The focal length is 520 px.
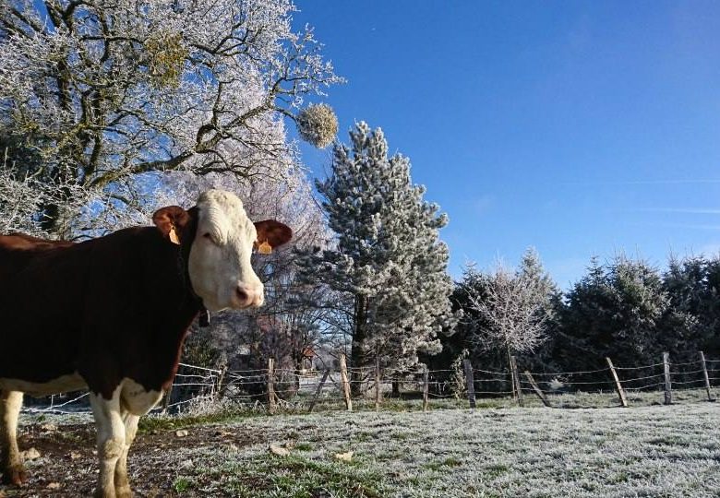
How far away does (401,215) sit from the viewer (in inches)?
872

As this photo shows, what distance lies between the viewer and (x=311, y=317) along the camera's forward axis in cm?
2380

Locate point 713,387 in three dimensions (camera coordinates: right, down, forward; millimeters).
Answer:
(13623, 5360, 19906)

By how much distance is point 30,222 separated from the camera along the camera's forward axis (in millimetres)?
8352

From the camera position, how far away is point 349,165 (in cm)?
2342

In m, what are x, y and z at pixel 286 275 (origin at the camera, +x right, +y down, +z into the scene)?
(-3.37, 1.21, 23.67)

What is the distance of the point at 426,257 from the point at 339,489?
1886 centimetres

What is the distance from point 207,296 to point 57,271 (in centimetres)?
144

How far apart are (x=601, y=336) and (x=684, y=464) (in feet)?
65.1

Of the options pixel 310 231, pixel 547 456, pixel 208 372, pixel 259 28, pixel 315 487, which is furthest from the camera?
pixel 310 231

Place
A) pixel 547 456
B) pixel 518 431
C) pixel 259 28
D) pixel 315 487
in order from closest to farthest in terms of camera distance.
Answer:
pixel 315 487
pixel 547 456
pixel 518 431
pixel 259 28

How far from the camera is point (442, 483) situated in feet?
14.7

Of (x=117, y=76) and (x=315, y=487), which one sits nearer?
(x=315, y=487)

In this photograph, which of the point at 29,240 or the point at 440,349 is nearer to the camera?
the point at 29,240

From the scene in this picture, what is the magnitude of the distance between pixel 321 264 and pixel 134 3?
14.0m

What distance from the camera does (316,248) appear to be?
72.0ft

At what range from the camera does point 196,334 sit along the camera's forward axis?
60.2ft

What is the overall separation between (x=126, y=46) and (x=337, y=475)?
807 cm

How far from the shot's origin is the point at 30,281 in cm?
391

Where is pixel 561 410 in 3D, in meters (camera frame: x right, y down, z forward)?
(4.99, 4.01, 12.77)

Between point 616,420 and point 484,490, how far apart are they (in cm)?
669

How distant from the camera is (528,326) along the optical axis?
2397 centimetres
